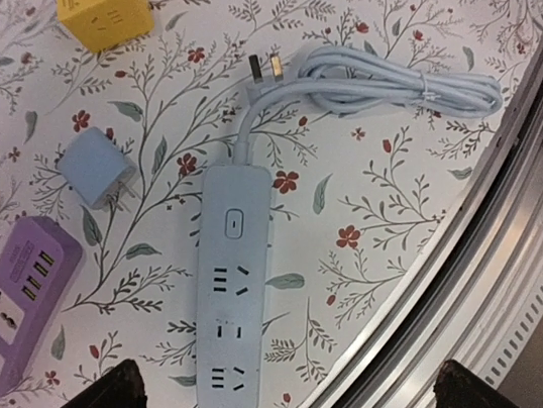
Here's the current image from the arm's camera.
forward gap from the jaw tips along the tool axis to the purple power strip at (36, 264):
96 mm
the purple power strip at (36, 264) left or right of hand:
left
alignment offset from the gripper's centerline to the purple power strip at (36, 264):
left: 175 mm; down: 29 mm
